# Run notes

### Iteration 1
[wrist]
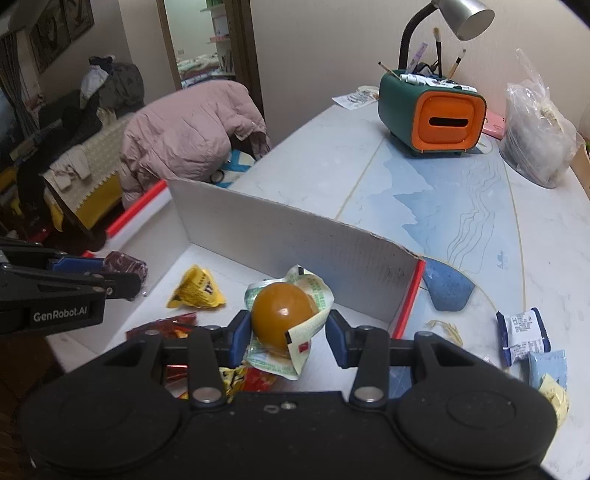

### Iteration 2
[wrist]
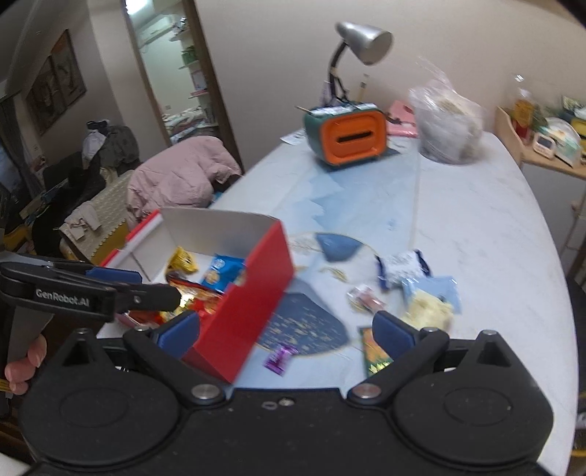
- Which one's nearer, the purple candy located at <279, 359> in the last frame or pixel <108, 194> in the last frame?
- The purple candy located at <279, 359> in the last frame.
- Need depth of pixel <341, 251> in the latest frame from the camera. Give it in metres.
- 0.458 m.
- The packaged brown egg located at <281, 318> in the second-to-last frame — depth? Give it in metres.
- 0.129 m.
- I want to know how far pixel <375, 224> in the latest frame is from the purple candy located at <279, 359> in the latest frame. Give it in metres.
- 0.303 m.
